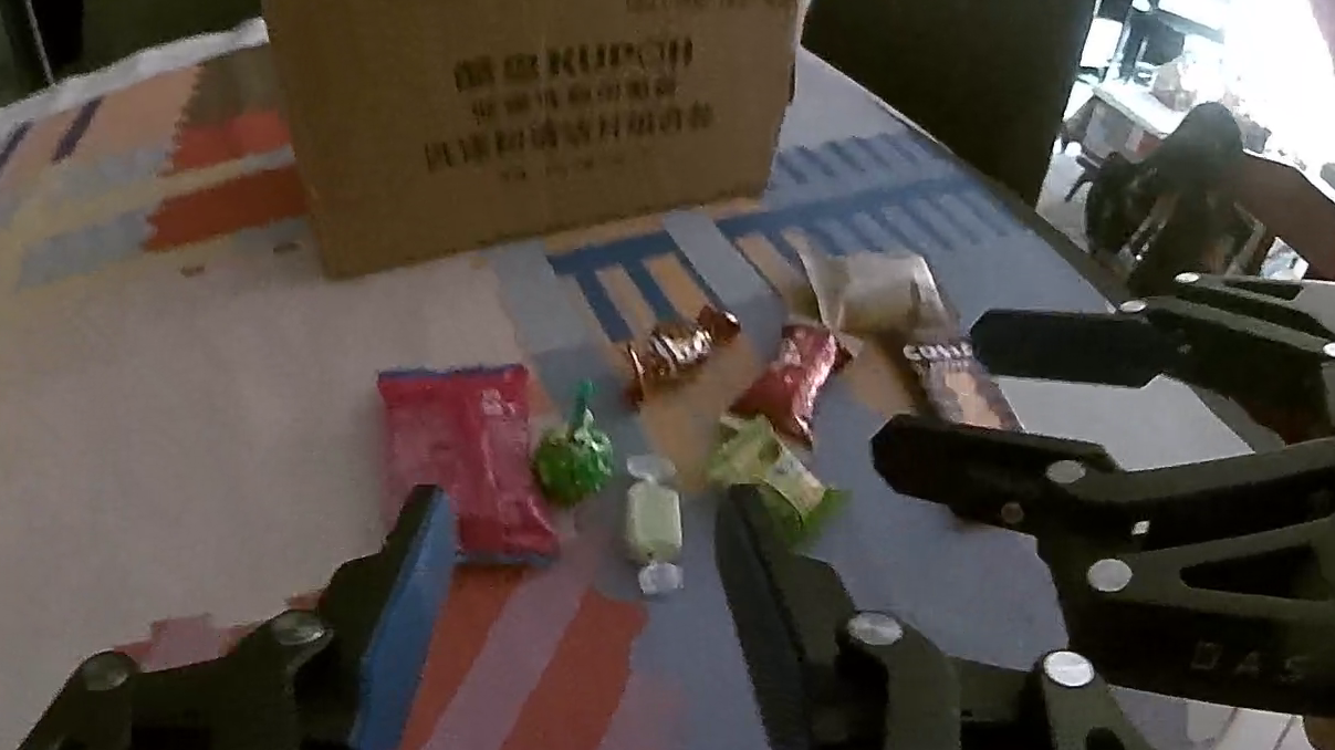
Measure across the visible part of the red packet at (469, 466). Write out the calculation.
True size ~ 4.7 cm
Endpoints: (385, 473), (529, 462)
Size in the image = sqrt((529 - 385)**2 + (473 - 462)**2) = 144 px
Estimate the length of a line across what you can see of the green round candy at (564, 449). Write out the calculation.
True size ~ 2.6 cm
Endpoints: (531, 461), (606, 435)
Size in the image = sqrt((606 - 531)**2 + (461 - 435)**2) = 79 px
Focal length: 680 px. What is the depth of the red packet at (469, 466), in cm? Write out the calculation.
Depth = focal length * true size / size in the image = 680 * 4.7 / 144 = 22.2 cm
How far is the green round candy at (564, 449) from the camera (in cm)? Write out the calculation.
Depth = focal length * true size / size in the image = 680 * 2.6 / 79 = 22.4 cm
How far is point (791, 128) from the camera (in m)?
0.417
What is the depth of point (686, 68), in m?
0.282
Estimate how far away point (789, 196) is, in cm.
35.7
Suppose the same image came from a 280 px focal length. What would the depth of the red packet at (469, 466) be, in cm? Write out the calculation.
Depth = focal length * true size / size in the image = 280 * 4.7 / 144 = 9.1 cm
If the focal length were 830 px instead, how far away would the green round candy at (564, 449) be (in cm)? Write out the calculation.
Depth = focal length * true size / size in the image = 830 * 2.6 / 79 = 27.3 cm
